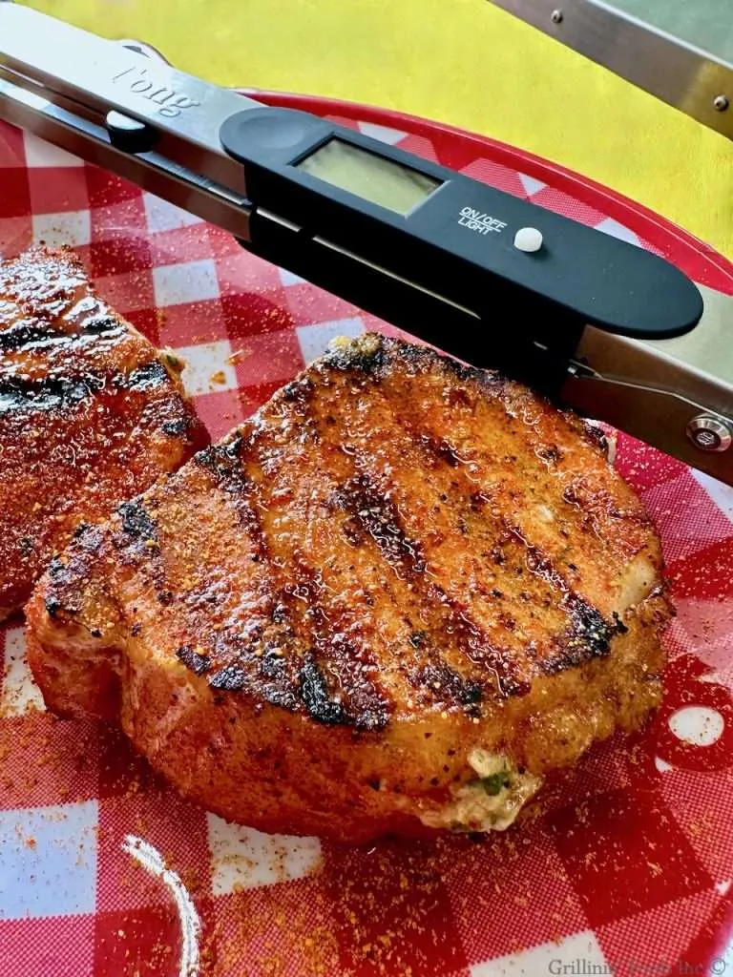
**Question:** How much is the width of the grilled pork chop at x=366, y=604? Reply in plain English.
**Answer:** Maybe 3.3 inches.

**Question:** What is the true length of the thermometer lcd display, not its size in pixels? Reply in plain English.
**Answer:** Roughly 1.0 inches at its longest.

